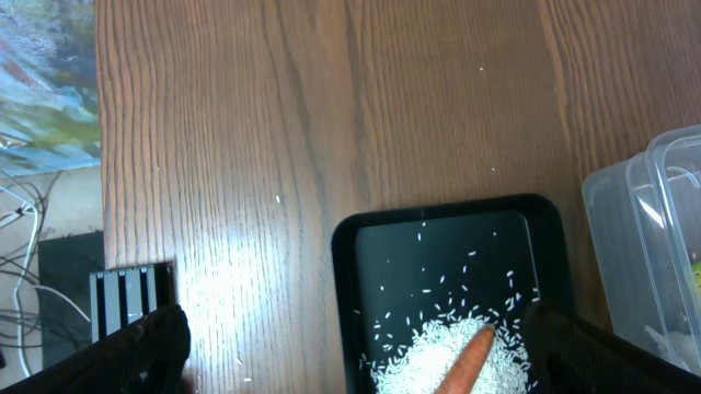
Query: Which way should I jog the tool to line it up with the black tray at pixel [507, 228], left or right? Tell me briefly.
Result: Going by the photo, right.
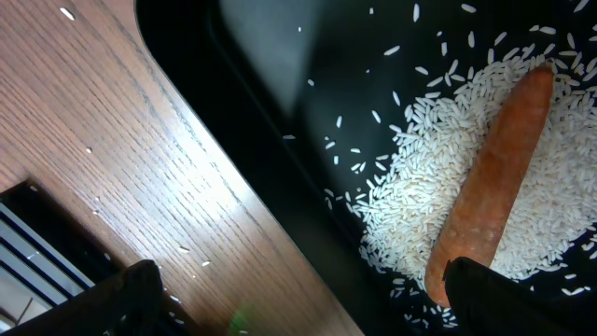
Query: Which way should I jog the tool to line it up with the carrot at pixel [476, 222], left or right? Tell me briefly.
Result: Going by the photo, right.
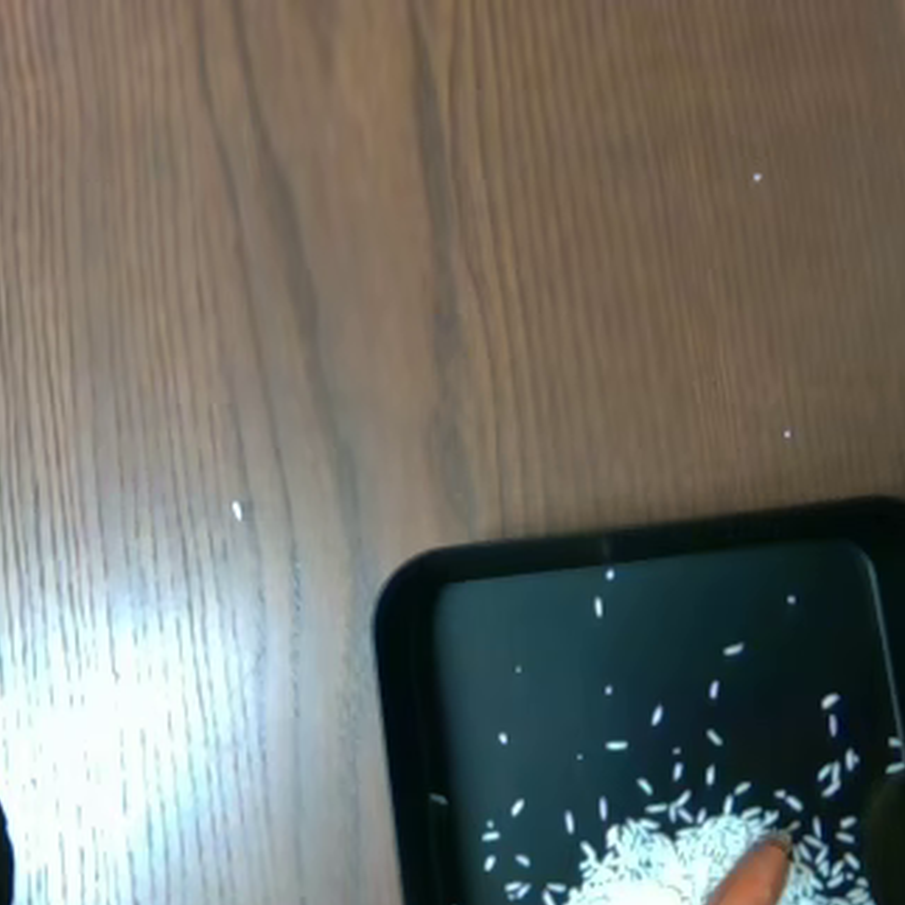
Query: Which way should I jog the tool to line it up with the black tray at pixel [825, 584], left or right? Tell me briefly.
Result: Going by the photo, right.
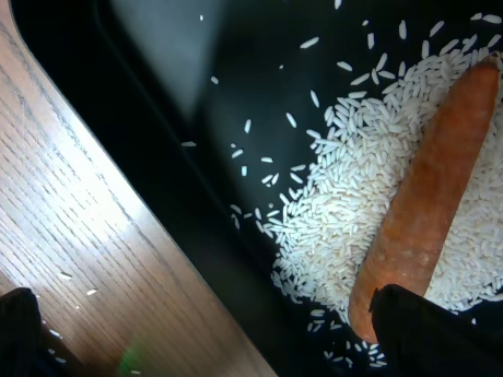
Query: Which way should I jog the tool to line it up with the black tray at pixel [128, 50], left or right? Tell me briefly.
Result: Going by the photo, left.
